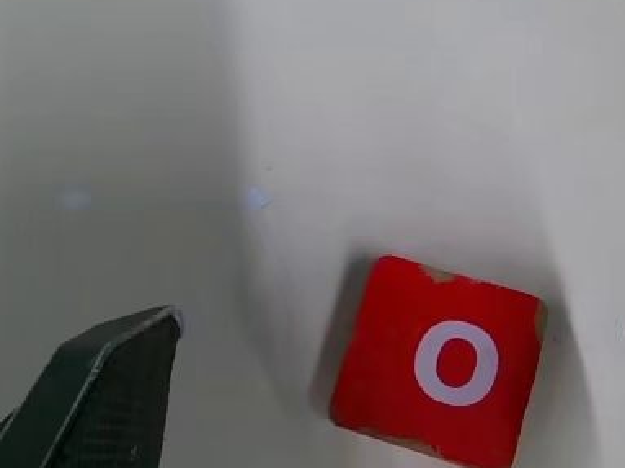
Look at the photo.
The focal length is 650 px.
Work out how far the table located at (23, 93) is from the camera's viewpoint. Use inches. No need to be exact. Tell me briefly.
5 in from the camera.
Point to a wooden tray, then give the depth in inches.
I don't see any wooden tray in this image.
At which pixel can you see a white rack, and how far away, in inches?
I can't answer that: there isn't a white rack in the photo.
How far does point (317, 346) lie from the point of view of this shot? Use inches. No need to be exact. Tell me briefly.
Roughly 5 in from the viewpoint.
